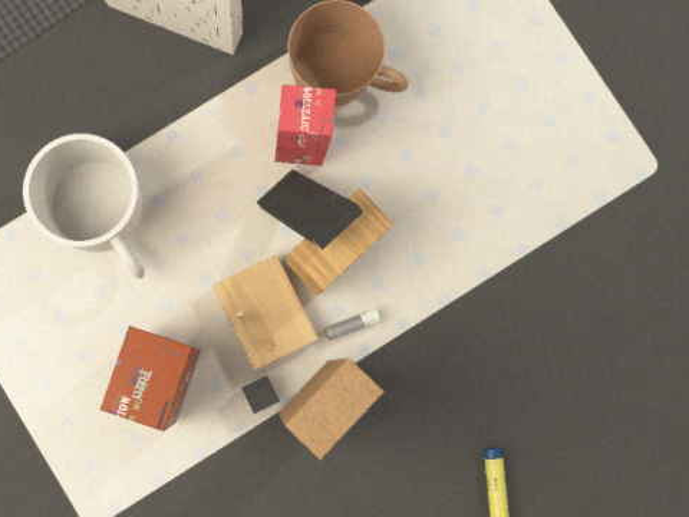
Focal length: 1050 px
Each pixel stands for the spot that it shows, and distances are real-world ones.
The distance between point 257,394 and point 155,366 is 0.140 m.
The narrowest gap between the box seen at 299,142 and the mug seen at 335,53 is 0.011 m.
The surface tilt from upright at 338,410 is 90°.
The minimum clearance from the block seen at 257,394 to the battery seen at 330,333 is 0.064 m.
